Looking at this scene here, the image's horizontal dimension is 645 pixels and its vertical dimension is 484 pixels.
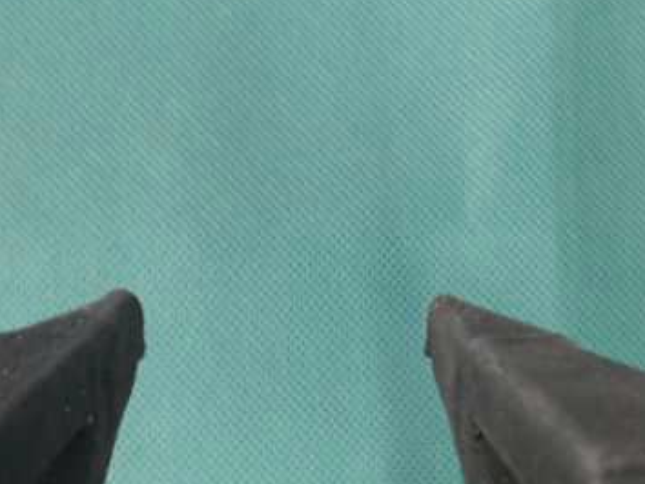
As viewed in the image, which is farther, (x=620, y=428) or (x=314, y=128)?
(x=314, y=128)

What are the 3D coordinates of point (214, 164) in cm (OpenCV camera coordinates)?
(-2.2, -1.6, 23.9)

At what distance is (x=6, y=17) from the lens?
0.24 meters

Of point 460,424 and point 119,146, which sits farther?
point 119,146

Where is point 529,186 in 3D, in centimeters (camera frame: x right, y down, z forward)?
(4.2, -1.1, 24.0)

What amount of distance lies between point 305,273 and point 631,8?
0.09m

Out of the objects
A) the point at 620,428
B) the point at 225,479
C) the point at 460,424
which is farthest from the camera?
the point at 225,479

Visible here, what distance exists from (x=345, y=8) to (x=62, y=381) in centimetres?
14.6

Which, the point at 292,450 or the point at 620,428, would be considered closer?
the point at 620,428

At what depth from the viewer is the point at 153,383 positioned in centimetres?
23.1

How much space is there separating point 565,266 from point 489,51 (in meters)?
0.05

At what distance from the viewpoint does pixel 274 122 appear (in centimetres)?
24.1

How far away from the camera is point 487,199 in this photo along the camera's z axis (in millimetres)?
240

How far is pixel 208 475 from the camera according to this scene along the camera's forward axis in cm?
22.8

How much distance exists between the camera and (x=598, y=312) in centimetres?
23.7

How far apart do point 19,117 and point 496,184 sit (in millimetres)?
97

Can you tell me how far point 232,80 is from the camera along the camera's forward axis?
242 mm

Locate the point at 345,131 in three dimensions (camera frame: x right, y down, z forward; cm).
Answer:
(0.5, -2.2, 24.1)

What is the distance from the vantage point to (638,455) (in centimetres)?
9.3

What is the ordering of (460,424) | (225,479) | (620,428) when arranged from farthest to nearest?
(225,479) → (460,424) → (620,428)

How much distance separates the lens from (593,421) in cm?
10.1

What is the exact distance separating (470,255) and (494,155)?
21 millimetres
